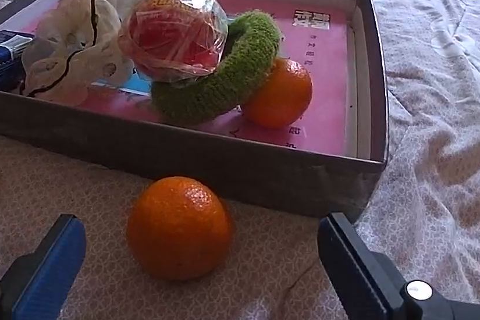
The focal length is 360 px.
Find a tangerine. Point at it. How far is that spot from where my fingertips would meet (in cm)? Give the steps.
Where the fingertips would meet: pixel (207, 221), depth ≈ 12.9 cm
Tangerine: pixel (180, 228), depth ≈ 11.5 cm
Forward = object depth - fingertip depth = 11.5 - 12.9 = -1.4 cm
Right of the fingertips ≈ -0.9 cm
Down from the fingertips ≈ -0.2 cm
Distance = √(forward² + right² + down²) = √((-1.4)² + (-0.9)² + (-0.2)²) = 1.7 cm
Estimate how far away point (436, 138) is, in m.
0.180
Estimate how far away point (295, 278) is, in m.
0.127
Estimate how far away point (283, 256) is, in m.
0.135
